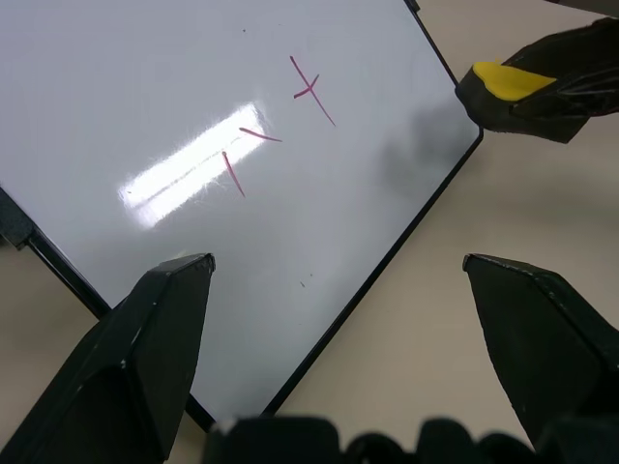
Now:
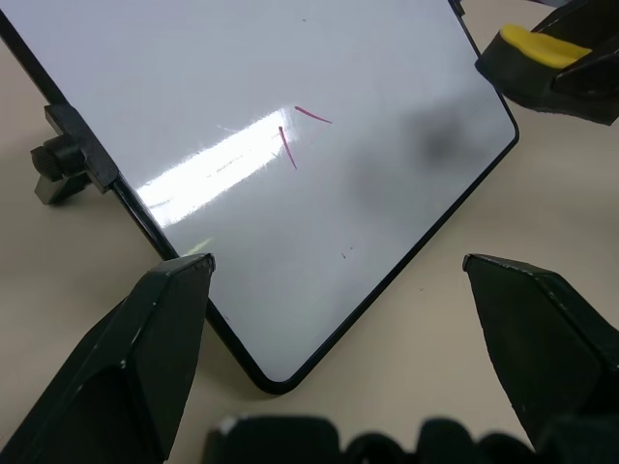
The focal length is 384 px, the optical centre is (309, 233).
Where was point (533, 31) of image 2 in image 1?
moved
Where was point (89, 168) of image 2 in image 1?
moved
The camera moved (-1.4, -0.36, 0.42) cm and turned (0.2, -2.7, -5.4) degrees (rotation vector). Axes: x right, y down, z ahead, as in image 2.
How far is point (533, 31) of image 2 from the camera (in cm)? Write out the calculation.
Match in image 1: it moved, so can't triangulate
Depth ≈ 16.7 cm
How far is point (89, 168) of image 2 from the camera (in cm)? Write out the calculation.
Match in image 1: it moved, so can't triangulate
Depth ≈ 13.8 cm
